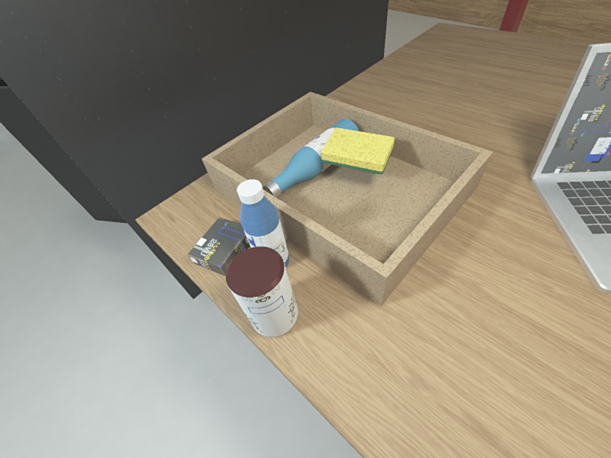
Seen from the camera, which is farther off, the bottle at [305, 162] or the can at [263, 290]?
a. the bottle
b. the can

a.

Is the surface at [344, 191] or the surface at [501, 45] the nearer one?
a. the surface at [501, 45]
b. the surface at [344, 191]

b.

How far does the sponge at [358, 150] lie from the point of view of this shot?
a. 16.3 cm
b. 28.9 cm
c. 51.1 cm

c.

